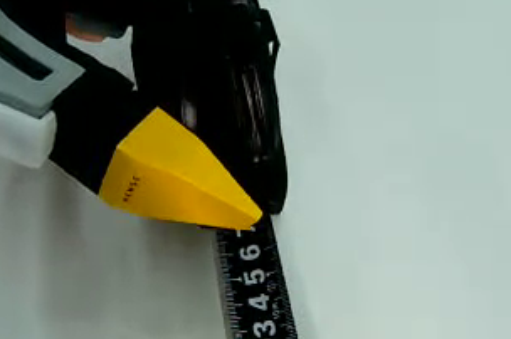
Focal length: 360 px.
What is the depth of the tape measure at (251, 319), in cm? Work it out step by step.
Physical span ≈ 2.1 cm
Opposite edges: (228, 323), (292, 313)
Span in the image = √((292 - 228)² + (323 - 313)²) = 65 px
Distance from the camera = focal length · physical span / span in the image = 360 · 2.1 / 65 = 11.6 cm
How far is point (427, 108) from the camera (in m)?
0.174
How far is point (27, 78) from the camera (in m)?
0.077
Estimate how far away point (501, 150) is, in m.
0.163
